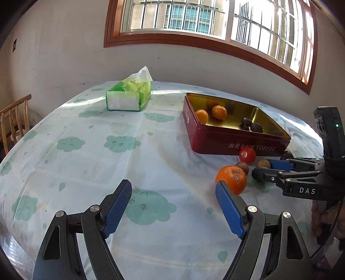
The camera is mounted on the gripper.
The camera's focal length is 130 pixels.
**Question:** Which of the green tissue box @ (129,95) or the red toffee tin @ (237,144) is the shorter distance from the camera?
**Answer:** Should be the red toffee tin.

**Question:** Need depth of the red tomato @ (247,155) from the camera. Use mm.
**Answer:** 192 millimeters.

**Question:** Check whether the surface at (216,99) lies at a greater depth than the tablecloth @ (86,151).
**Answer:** yes

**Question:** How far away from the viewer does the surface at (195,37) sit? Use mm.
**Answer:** 535 millimeters or so.

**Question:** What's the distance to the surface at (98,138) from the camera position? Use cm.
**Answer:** Its depth is about 21.4 centimeters.

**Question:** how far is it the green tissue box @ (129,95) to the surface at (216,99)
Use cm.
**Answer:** Approximately 22.6 centimeters.

